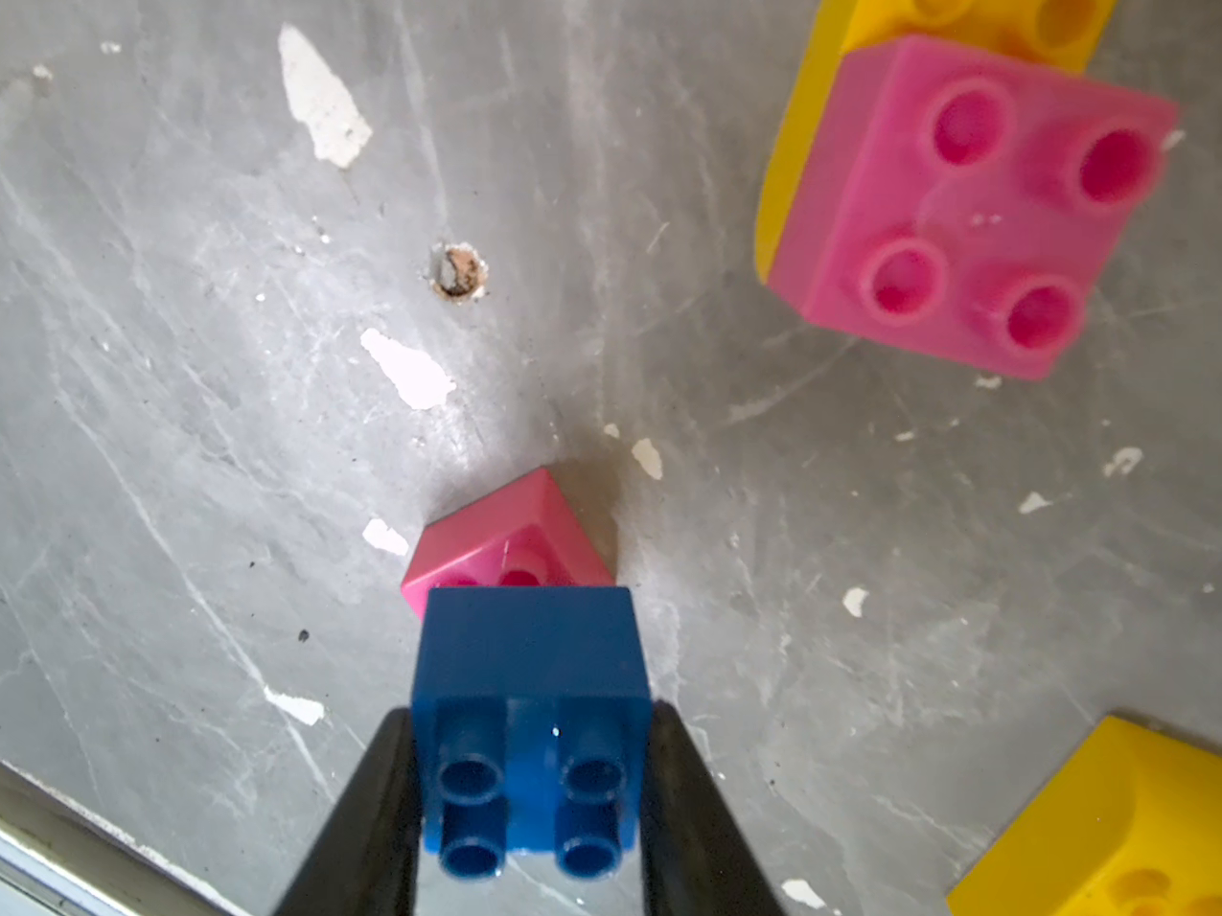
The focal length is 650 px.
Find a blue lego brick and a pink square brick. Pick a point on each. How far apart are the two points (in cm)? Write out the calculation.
Blue lego brick: at (532, 687), depth ≈ 8.7 cm
Pink square brick: at (986, 164), depth ≈ 7.2 cm
Gap across the image ≈ 7.9 cm
Depth gap = 8.7 - 7.2 = 1.5 cm
Straight-line distance = √(gap across the image² + depth gap²) = √(7.9² + 1.5²) = 8.0 cm
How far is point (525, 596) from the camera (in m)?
0.10
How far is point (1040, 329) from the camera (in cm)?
7.9
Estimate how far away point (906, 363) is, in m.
0.12
